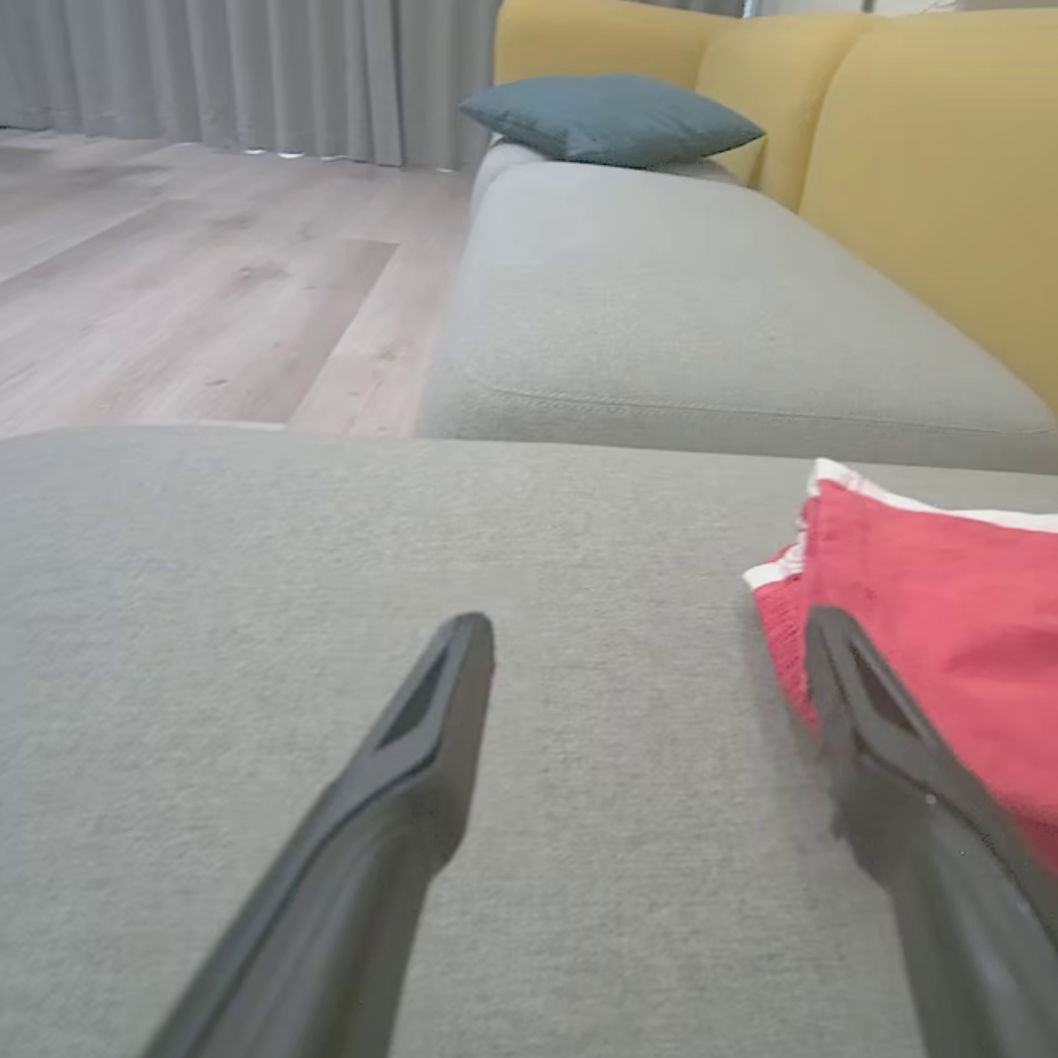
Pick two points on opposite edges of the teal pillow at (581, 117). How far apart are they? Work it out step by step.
True span ≈ 65.5 cm
Edges: (460, 107), (764, 133)
Apparent span = sqrt((764 - 460)^2 + (133 - 107)^2) = 305 px
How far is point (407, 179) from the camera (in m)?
3.082
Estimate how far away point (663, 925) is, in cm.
19.9
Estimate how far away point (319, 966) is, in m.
0.059
